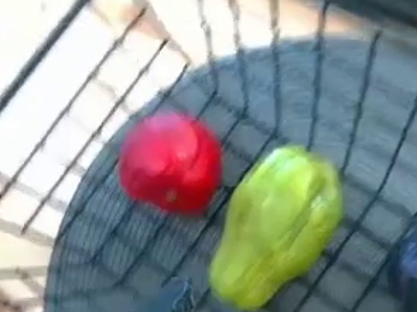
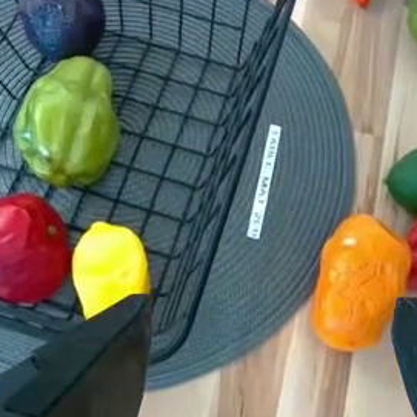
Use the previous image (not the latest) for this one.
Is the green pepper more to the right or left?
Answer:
right
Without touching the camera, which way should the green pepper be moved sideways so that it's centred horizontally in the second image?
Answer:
right
